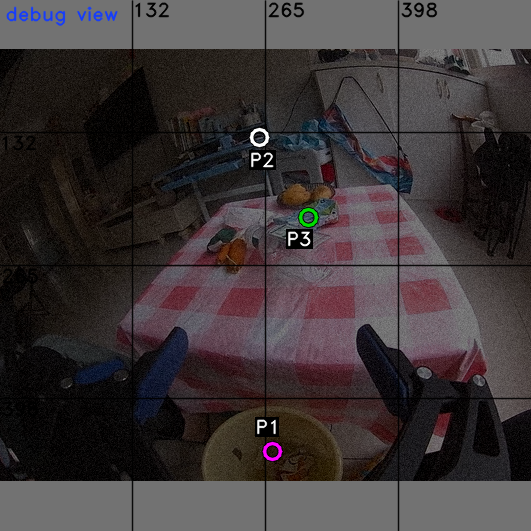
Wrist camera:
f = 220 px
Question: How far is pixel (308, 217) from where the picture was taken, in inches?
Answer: 14.1

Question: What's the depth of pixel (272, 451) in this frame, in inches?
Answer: 14.9

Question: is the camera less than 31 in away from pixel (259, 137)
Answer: No

